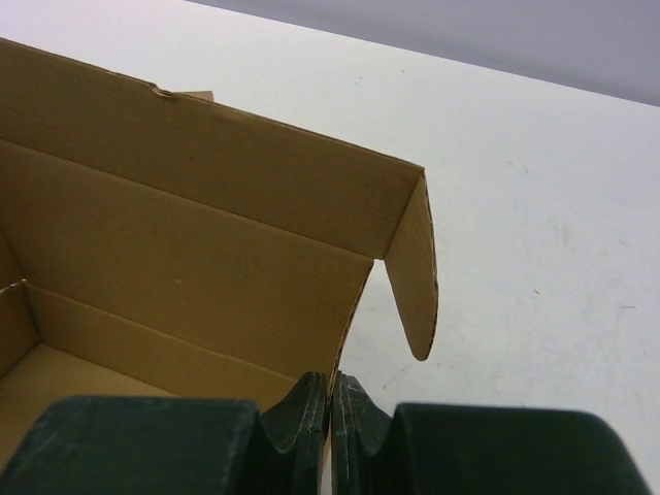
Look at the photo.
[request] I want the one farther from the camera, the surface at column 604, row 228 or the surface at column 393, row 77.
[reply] The more distant is the surface at column 393, row 77.
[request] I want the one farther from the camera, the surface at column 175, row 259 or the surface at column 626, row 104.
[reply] The more distant is the surface at column 626, row 104.
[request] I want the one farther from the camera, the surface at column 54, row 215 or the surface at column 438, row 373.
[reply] The more distant is the surface at column 438, row 373.
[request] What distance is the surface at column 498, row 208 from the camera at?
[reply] Depth: 35.2cm.
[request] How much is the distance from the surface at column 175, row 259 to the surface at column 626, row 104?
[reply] 55.9cm
